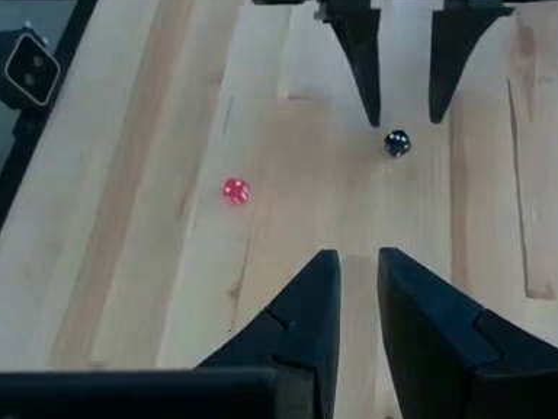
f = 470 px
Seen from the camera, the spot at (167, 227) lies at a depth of 33.8 centimetres.
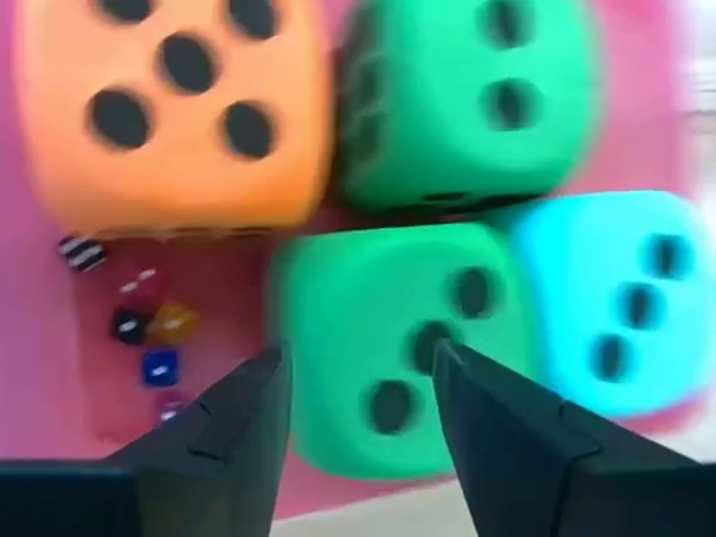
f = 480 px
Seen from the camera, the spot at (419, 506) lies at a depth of 23.7 centimetres.
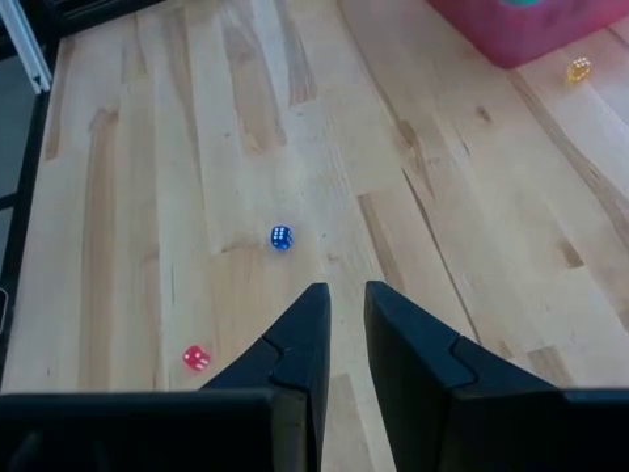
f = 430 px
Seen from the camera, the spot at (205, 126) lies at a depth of 43.8 centimetres.
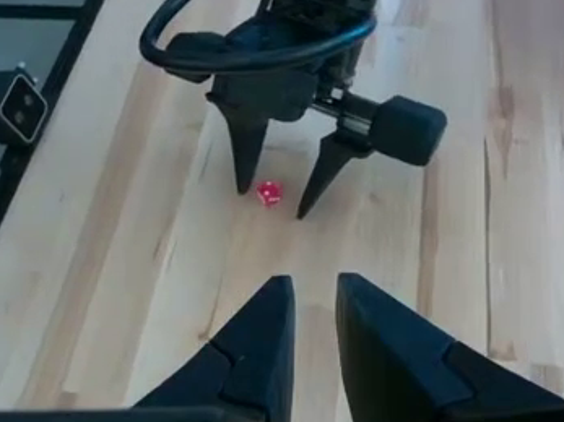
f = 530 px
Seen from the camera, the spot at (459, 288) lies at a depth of 34.9 centimetres.
